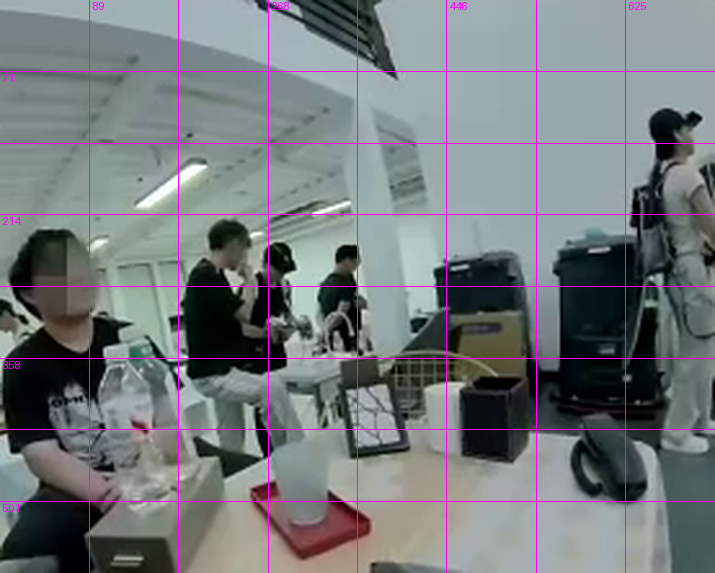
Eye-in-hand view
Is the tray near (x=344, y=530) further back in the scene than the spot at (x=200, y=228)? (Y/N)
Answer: N
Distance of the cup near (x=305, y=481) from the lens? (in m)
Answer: Roughly 0.46 m
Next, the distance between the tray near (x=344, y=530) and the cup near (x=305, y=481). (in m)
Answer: Roughly 0.08 m
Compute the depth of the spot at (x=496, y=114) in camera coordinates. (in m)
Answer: Roughly 3.19 m
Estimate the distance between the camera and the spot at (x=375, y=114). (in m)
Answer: Roughly 3.36 m
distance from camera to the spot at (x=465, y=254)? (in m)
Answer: Roughly 3.34 m
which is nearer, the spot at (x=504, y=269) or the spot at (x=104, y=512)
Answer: The spot at (x=104, y=512)
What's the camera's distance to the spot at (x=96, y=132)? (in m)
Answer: Roughly 2.36 m
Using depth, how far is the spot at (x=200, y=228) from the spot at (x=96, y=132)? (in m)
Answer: Roughly 2.32 m
